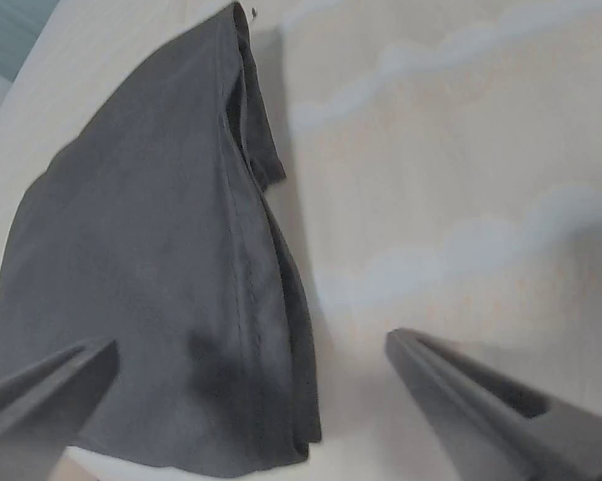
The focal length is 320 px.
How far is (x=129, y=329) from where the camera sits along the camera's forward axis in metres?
0.132

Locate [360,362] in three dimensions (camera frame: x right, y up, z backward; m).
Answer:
(0.019, -0.039, -0.103)

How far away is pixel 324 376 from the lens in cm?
10.7

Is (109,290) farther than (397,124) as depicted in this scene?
Yes

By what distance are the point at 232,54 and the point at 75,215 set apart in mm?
146

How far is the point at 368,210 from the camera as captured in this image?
114 mm

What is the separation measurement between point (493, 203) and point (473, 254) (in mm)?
17

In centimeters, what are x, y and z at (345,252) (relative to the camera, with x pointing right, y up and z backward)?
(1.6, -0.4, -11.4)

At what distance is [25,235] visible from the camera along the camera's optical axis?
22.2 centimetres

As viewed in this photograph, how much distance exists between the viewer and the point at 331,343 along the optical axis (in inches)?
4.29

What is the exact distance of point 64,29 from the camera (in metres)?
0.524

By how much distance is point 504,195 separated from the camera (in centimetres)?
9.4

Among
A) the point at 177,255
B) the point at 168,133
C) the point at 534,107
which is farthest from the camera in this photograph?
the point at 168,133

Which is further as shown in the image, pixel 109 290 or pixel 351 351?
pixel 109 290

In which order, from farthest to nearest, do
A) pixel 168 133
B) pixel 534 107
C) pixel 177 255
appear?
pixel 168 133 → pixel 177 255 → pixel 534 107

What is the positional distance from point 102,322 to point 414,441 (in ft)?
0.469

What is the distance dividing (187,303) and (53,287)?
0.129 m

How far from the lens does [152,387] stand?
11.9 centimetres

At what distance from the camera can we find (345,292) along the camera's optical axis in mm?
111

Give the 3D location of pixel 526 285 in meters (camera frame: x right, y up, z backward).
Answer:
(0.066, -0.015, -0.087)

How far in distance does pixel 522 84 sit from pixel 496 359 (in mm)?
91

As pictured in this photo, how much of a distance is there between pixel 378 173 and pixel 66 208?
0.208 m
